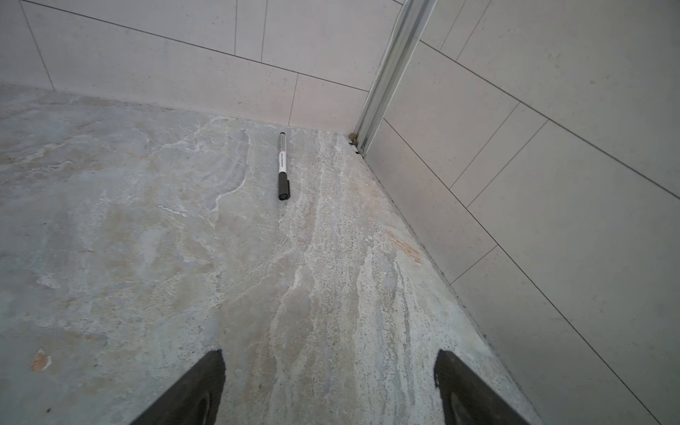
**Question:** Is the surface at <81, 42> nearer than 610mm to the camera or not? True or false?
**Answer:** true

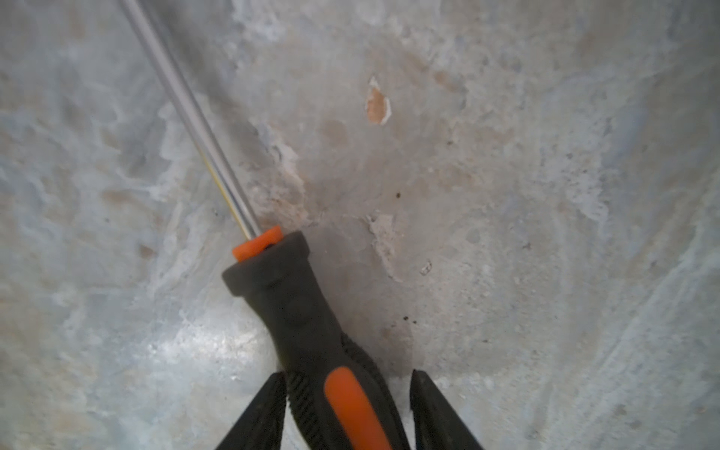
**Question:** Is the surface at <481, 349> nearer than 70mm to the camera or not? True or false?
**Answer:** false

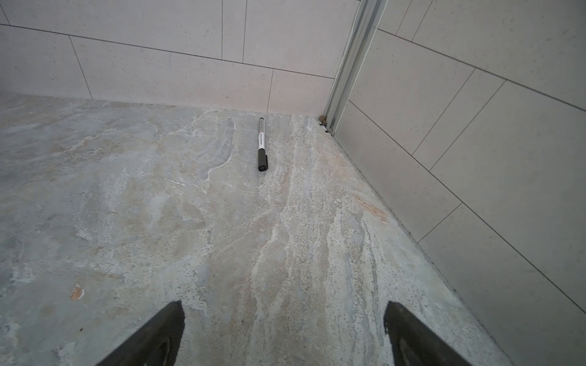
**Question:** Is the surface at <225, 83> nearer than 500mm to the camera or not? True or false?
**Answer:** true

